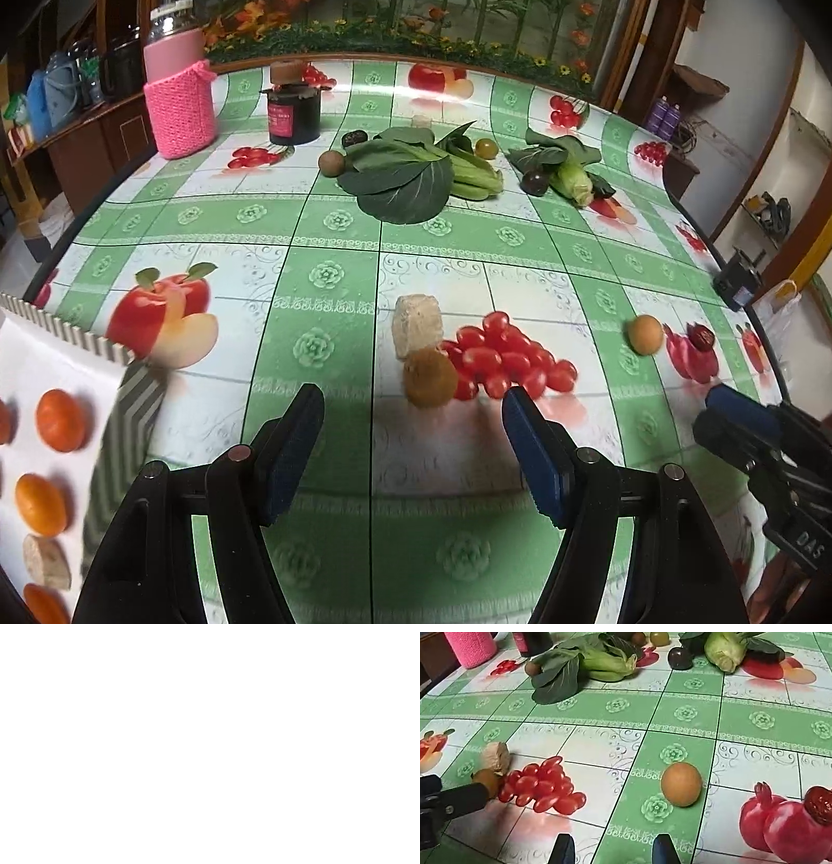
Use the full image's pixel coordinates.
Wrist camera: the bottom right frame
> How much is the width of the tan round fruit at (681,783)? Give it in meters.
0.028 meters.
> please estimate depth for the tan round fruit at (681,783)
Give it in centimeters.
17.1 centimeters.
